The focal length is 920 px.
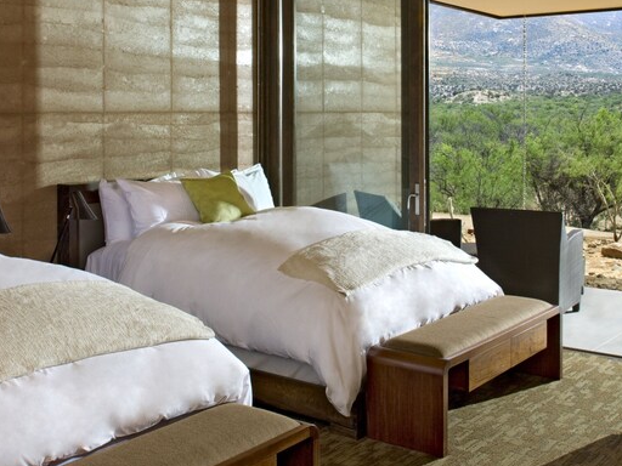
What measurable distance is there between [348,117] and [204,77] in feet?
3.37

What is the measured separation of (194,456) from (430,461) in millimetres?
1388

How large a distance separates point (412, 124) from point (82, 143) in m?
2.10

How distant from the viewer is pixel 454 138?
38.0ft

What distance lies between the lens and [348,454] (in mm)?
3807

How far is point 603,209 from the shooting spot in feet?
36.0

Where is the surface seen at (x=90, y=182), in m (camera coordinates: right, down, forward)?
(-1.34, -0.30, 5.61)

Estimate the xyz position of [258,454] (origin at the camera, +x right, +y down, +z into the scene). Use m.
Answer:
(-0.16, 0.68, 2.80)

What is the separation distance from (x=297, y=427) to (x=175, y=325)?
584mm

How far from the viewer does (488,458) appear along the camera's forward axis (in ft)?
12.3

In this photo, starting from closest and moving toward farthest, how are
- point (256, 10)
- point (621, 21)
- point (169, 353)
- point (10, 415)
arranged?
point (10, 415) < point (169, 353) < point (256, 10) < point (621, 21)

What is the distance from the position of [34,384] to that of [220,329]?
5.52 feet

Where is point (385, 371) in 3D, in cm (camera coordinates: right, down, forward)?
(32, 59, 390)

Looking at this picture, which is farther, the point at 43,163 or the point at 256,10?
the point at 256,10

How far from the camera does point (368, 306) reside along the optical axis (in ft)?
13.2

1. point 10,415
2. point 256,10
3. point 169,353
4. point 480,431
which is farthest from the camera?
point 256,10

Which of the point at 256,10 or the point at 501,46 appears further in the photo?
the point at 501,46

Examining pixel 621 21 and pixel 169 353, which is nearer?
pixel 169 353

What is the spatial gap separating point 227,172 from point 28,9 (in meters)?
1.54

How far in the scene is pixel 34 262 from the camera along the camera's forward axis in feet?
11.8

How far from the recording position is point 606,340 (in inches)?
240

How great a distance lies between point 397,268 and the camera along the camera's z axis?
14.1ft

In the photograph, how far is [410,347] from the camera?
153 inches
